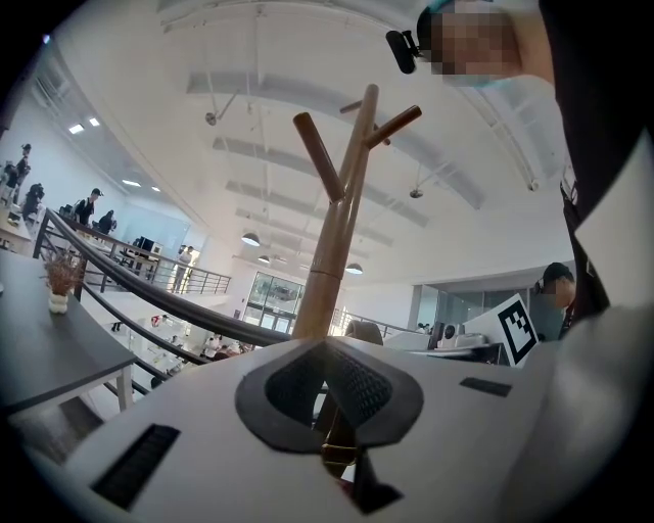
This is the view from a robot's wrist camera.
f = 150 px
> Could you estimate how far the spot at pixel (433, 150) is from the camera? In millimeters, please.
The spot at pixel (433, 150) sits about 1782 mm away.
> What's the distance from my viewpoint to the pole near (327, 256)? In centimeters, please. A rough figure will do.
It's 13 cm away.
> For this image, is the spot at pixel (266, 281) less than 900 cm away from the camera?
yes
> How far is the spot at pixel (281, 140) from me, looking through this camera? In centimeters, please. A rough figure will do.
The spot at pixel (281, 140) sits about 249 cm away.
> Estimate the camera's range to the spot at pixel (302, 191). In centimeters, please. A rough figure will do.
380 cm or so.
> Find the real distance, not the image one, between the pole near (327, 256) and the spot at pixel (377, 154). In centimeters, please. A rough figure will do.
approx 291 cm
